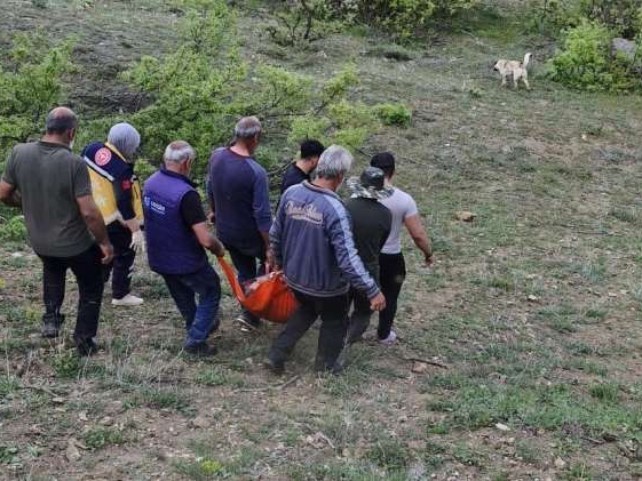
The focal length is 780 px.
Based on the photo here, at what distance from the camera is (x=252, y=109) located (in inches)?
357

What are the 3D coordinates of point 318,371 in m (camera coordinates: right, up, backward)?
(-0.01, -0.86, -5.08)

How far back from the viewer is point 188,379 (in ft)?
15.6

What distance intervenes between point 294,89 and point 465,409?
5086 millimetres

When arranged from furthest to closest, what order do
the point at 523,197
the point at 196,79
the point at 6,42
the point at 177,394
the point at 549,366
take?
the point at 6,42, the point at 523,197, the point at 196,79, the point at 549,366, the point at 177,394

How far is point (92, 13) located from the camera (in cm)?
1520

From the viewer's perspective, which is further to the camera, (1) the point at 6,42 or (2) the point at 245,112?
(1) the point at 6,42

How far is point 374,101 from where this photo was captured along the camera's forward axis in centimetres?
1280

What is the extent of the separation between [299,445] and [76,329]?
1688 mm

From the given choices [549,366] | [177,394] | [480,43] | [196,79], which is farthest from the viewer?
[480,43]

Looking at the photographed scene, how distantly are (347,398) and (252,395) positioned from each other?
58 centimetres

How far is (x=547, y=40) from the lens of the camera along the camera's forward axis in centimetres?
1809

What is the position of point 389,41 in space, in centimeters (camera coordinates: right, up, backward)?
(153, 444, -1739)

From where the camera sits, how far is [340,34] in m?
17.4

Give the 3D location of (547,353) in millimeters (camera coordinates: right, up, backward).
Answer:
(1714, -857, -5910)

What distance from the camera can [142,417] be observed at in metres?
4.26

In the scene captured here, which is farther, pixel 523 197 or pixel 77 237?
pixel 523 197

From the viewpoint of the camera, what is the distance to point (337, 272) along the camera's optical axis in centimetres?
476

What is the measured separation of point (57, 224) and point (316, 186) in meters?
1.52

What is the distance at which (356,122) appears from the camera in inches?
350

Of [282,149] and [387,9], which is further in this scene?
[387,9]

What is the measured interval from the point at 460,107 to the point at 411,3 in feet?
17.2

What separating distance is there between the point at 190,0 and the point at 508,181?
15.8 feet
